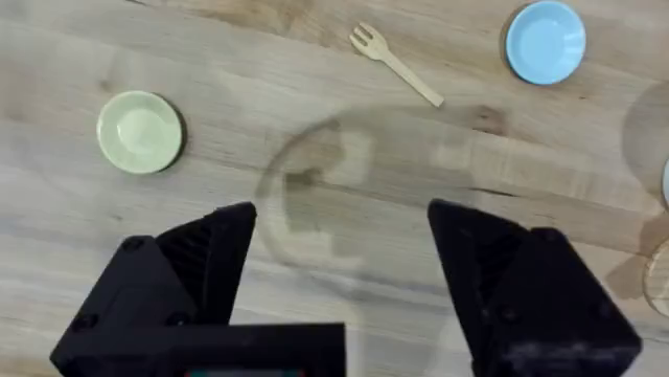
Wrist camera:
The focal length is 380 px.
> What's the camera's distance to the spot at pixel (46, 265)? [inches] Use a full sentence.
The estimated depth of the spot at pixel (46, 265) from the camera is 15.4 inches.
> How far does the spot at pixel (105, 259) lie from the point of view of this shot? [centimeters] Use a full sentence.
Seen from the camera, the spot at pixel (105, 259) lies at a depth of 39.4 centimeters.
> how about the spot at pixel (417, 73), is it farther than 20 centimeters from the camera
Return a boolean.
True
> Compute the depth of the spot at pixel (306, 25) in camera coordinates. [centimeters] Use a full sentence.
The distance between the lens and the spot at pixel (306, 25) is 37.5 centimeters.
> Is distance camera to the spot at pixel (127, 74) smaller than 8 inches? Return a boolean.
False
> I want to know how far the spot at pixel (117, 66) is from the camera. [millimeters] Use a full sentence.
Measured from the camera, the spot at pixel (117, 66) is 371 millimeters away.
